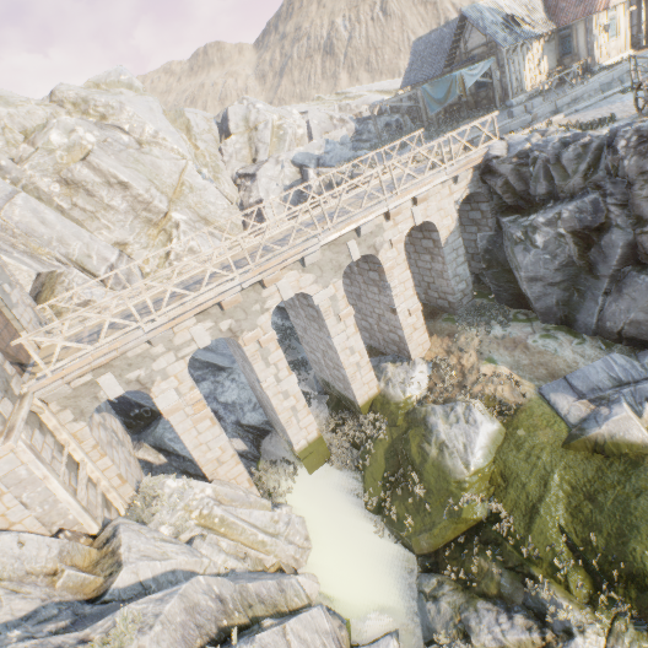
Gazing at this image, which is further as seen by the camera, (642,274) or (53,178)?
(53,178)

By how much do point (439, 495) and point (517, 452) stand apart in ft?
8.73

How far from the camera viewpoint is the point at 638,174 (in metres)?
11.2

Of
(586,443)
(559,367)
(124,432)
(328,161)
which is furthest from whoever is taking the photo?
(328,161)

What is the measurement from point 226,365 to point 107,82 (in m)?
25.7

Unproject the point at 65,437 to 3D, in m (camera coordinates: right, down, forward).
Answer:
(-6.97, 3.03, 10.75)

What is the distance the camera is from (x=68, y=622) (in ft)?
21.0

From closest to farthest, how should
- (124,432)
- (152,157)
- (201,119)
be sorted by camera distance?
(124,432) < (152,157) < (201,119)

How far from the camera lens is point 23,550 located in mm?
7674

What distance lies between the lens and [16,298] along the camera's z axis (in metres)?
13.5

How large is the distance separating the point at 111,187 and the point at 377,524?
23401 millimetres

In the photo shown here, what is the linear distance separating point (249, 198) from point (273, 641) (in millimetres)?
27344

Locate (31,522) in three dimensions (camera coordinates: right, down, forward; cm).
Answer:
(-638, 429, 878)

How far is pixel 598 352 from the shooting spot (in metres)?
13.7

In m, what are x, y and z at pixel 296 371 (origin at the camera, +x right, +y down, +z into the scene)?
(-1.51, 2.53, 21.71)

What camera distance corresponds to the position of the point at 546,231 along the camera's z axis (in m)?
13.9

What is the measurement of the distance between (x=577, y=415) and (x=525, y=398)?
157 centimetres

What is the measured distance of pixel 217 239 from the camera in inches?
1063

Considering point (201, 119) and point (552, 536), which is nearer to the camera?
point (552, 536)

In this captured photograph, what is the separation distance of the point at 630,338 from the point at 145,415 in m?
18.3

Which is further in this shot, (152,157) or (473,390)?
(152,157)

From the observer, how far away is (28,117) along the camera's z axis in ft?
75.6

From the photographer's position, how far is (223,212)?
2872 cm
